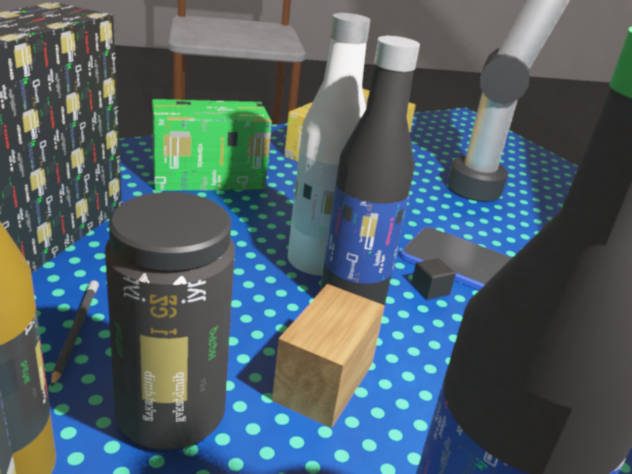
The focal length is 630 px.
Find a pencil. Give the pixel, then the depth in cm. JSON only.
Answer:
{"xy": [73, 332], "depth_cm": 47.8}

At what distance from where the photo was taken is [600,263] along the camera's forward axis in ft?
0.68

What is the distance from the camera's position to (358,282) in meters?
0.52

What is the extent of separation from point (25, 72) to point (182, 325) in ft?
0.85

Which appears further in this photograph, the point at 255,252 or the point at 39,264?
the point at 255,252

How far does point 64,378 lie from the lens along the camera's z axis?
44.7cm

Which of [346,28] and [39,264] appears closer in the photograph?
[346,28]

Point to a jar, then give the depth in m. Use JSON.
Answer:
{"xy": [169, 316], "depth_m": 0.344}

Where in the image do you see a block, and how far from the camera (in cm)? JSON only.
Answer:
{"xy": [433, 278], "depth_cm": 56.8}

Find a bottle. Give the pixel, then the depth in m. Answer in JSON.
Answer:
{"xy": [374, 180], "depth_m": 0.474}

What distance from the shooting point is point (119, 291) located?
344 millimetres

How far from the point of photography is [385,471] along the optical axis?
0.41m

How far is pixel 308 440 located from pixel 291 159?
46.4cm

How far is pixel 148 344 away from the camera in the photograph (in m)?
0.35

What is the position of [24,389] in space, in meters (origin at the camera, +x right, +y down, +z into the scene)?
(-0.153, 0.080, 0.330)

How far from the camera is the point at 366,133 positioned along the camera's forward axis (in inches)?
18.53

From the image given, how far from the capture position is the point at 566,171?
35.26 inches

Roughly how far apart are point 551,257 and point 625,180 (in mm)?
36

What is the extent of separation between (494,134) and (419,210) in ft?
0.42

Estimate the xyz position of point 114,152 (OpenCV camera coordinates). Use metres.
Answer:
(-0.198, -0.083, 0.616)

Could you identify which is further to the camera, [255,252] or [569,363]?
[255,252]
